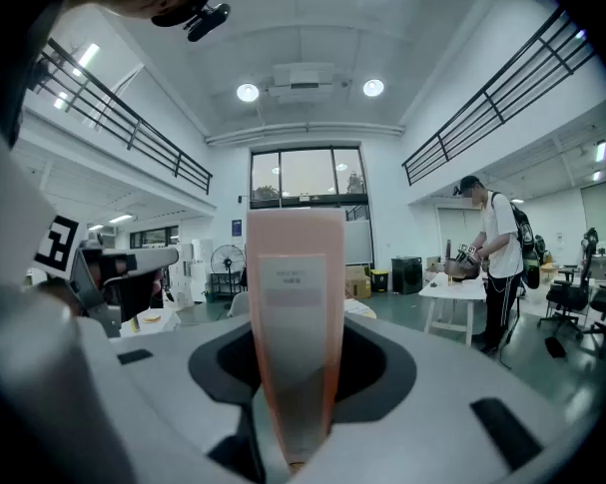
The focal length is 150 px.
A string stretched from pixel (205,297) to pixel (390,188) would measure 5.59 m.
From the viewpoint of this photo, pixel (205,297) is 3.21 m away.
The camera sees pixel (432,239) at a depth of 3.50 m.
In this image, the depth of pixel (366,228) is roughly 3.89 m.
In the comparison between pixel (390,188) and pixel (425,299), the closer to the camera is pixel (425,299).
